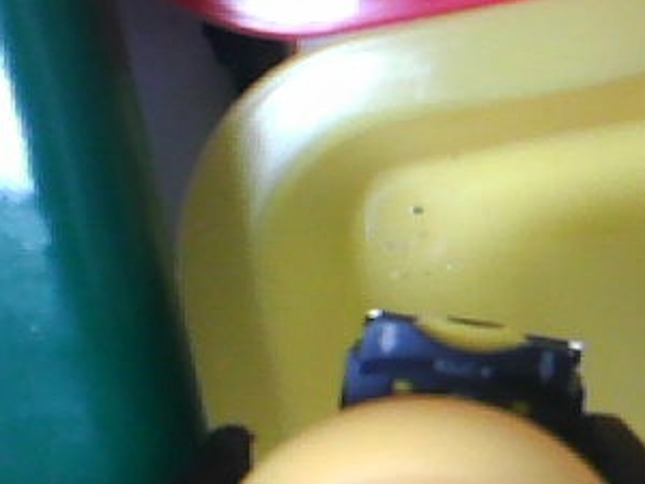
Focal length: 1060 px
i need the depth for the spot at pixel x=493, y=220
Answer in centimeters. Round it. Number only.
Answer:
19
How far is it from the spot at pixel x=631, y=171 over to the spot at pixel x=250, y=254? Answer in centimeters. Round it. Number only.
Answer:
7
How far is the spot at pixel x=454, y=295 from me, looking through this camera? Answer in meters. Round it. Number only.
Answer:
0.19
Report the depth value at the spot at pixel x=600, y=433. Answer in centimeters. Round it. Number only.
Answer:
11
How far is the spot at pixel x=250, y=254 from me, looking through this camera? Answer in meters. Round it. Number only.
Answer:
0.17
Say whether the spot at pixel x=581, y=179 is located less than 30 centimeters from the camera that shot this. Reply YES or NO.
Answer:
YES
